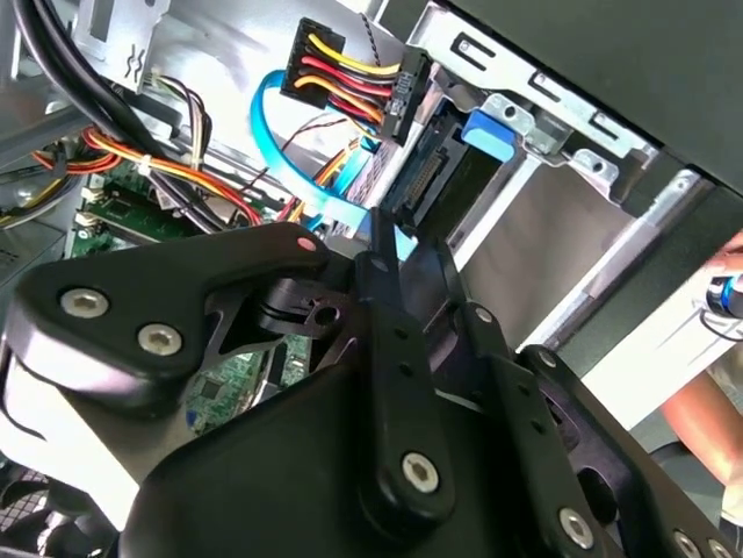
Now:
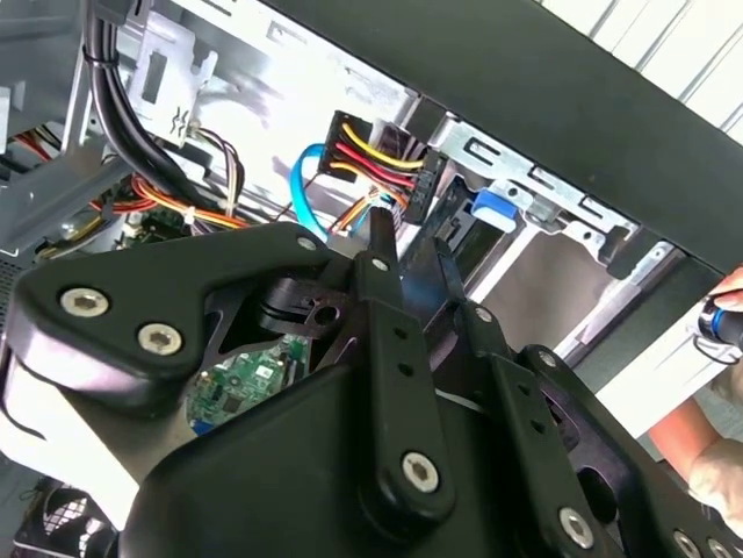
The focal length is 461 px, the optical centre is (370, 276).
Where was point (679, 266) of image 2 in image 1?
[707, 200]
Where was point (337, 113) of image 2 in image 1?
[302, 22]
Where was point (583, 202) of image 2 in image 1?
[594, 119]
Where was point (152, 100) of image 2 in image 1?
[102, 38]
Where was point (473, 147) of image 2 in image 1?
[462, 46]
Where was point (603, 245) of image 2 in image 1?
[615, 179]
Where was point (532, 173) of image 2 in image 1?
[533, 81]
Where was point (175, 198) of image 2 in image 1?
[129, 146]
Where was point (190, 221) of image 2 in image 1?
[146, 172]
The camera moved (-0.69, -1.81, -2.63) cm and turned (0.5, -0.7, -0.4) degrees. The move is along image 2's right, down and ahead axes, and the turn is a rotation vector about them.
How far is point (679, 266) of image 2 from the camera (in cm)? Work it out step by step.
Same point in image 1: (707, 200)
Lens distortion: small
With the camera's turn undone = (707, 200) rotated by (-0.5, 0.7, 0.4) degrees = (716, 206)
Disparity in y = 206 - 266 = -60 px
Pixels from centre = 206 - 276 = -70 px
Depth = (focal length * move down - pixels from centre * move ahead) / disparity = (461 * (-1.81) - (-70) * (-2.63)) / (-60) = (-834.41 - 184.1) / (-60) = -1018.51 / (-60) = 17.0 cm
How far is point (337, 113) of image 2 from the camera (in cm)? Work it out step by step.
Same point in image 1: (302, 22)
Lens distortion: small
With the camera's turn undone = (302, 22) rotated by (-0.5, 0.7, 0.4) degrees = (310, 27)
Disparity in y = 27 - 113 = -86 px
Pixels from centre = 27 - 276 = -249 px
Depth = (focal length * move down - pixels from centre * move ahead) / disparity = (461 * (-1.81) - (-249) * (-2.63)) / (-86) = (-834.41 - 654.87) / (-86) = -1489.28 / (-86) = 17.3 cm
